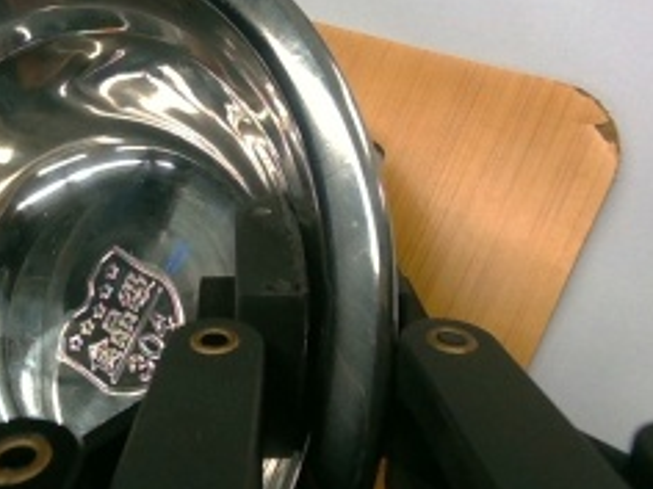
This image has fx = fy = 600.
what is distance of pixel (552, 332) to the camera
Roughly 0.110m

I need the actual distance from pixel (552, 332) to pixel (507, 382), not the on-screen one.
Roughly 0.046m

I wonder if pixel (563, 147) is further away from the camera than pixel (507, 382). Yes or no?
Yes

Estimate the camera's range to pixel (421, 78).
Roughly 0.121m

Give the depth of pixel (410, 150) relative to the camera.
Roughly 0.120m

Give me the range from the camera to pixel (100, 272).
Roughly 0.127m

